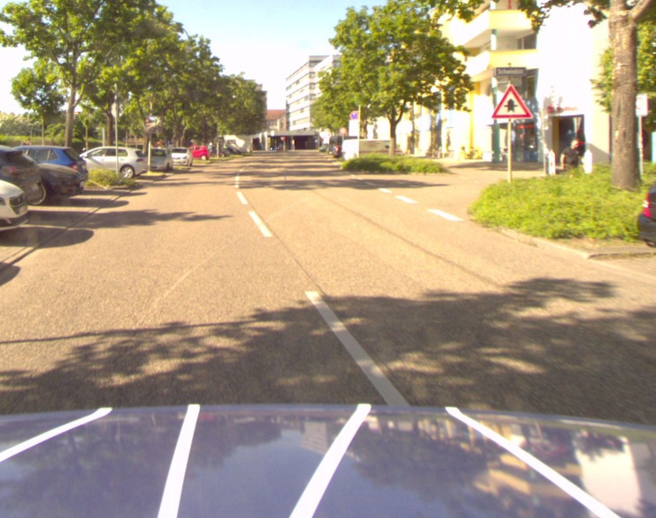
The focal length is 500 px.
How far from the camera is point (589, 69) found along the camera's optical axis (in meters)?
32.6

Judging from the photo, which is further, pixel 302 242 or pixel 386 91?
pixel 386 91

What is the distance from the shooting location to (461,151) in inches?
1732

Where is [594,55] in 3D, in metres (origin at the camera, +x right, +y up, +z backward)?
(14.84, 11.97, -32.27)

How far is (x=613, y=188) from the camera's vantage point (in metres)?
10.7

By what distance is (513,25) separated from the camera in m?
35.3

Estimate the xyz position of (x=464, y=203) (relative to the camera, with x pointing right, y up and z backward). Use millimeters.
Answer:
(3426, 1583, -14870)

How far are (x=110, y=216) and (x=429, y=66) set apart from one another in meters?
24.0

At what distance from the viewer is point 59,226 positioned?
940 cm

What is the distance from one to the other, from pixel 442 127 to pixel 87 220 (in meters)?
43.0

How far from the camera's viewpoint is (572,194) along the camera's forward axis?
37.0ft

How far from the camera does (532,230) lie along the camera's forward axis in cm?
918

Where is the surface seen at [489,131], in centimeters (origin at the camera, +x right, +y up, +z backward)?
(1207, 1021, -4290)

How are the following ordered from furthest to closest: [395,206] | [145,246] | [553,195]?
[395,206]
[553,195]
[145,246]

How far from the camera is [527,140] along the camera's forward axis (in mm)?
38809

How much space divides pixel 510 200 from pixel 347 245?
419cm

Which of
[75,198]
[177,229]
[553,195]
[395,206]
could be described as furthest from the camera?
[395,206]

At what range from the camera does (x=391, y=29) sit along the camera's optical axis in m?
28.1

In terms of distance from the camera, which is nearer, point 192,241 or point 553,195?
point 192,241

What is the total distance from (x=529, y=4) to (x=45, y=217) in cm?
1191

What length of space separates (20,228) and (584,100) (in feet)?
111

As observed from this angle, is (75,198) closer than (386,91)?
Yes

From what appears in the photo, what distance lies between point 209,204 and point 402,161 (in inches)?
691
